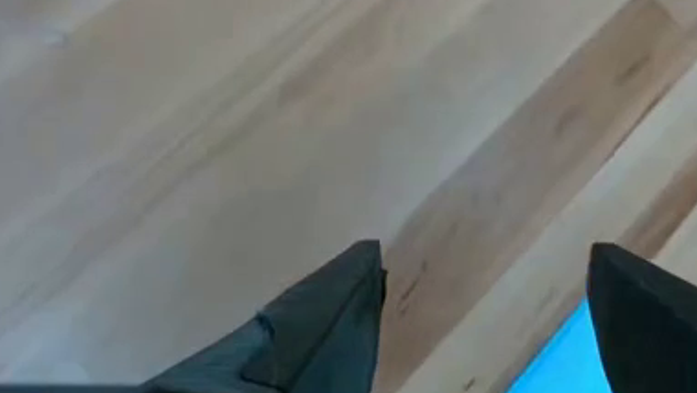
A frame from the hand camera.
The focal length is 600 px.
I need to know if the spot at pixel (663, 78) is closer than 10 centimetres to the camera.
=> no
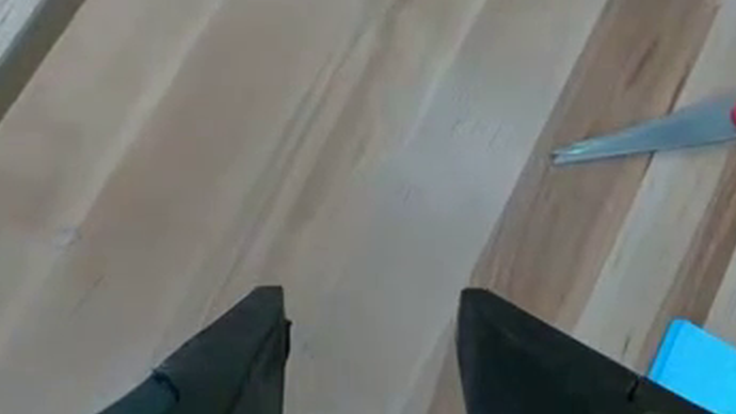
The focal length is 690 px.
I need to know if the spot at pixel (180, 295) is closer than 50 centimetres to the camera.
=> yes
